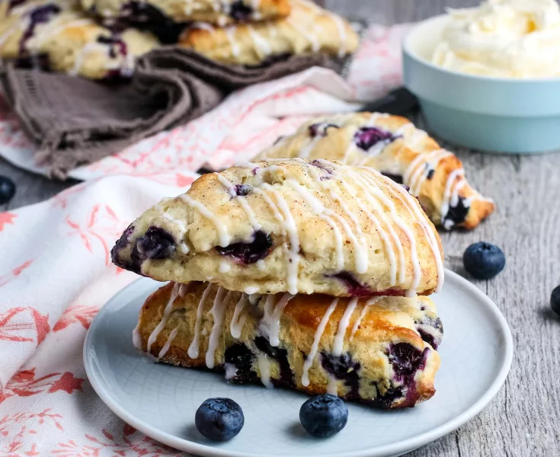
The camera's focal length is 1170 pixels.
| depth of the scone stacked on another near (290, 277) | 361mm |
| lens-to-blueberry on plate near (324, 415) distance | 350mm |
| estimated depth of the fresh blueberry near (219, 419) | 348mm |
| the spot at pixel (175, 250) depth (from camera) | 365mm |
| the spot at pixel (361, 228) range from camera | 368mm |
